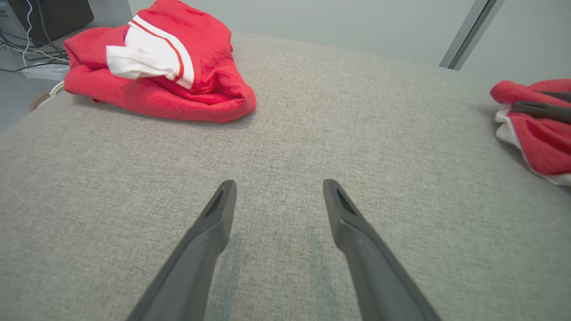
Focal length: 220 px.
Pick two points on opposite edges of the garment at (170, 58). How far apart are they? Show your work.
Real span: about 18.4 cm
Edge pixels: (67, 52), (234, 63)
Apparent span = sqrt((234 - 67)^2 + (63 - 52)^2) = 167 px
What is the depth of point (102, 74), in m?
0.188
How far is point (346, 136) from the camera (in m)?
0.189
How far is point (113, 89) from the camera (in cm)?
18.0
